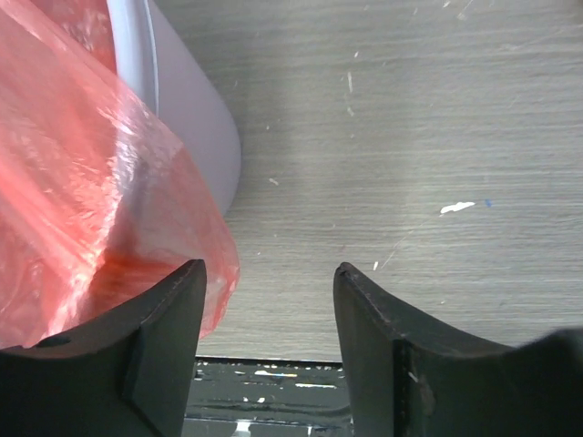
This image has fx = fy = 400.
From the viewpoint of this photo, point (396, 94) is 0.364 meters away.
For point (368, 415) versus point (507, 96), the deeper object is point (507, 96).
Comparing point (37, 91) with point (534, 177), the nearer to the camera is point (37, 91).
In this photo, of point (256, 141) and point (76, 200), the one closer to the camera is point (76, 200).
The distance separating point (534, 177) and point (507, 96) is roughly 0.076 meters.
